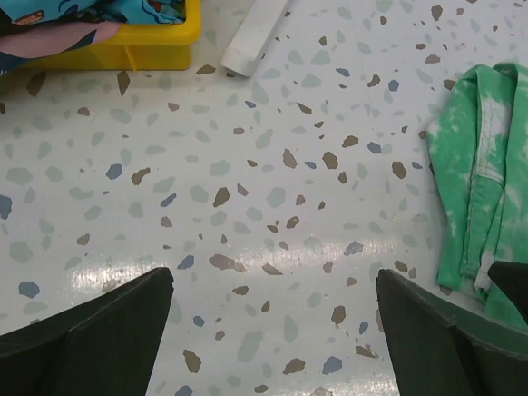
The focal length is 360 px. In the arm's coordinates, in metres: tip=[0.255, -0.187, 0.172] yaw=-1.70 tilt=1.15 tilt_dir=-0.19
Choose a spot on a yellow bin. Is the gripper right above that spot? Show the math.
Yellow bin: at (133, 50)
Where the gripper would land: (253, 306)
Gap right in the image ~ -0.115 m
Gap up in the image ~ 0.213 m
Image right, in the arm's axes = (cos(yaw), sin(yaw)) = (cos(-1.70), sin(-1.70)) = (-0.129, -0.992)
Image up, in the arm's axes = (-sin(yaw), cos(yaw)) = (0.992, -0.129)
Move = gap right * image right + gap up * image up = -0.115 * (-0.129, -0.992) + 0.213 * (0.992, -0.129) = (0.226, 0.087) m
Goal = tip + move = (0.255, -0.187) + (0.226, 0.087) = (0.481, -0.100) m
Distance to move = sqrt(0.226**2 + 0.087**2) = 0.242 m
Lined up (within 0.02 m)? 0.242 >= 0.02, so no
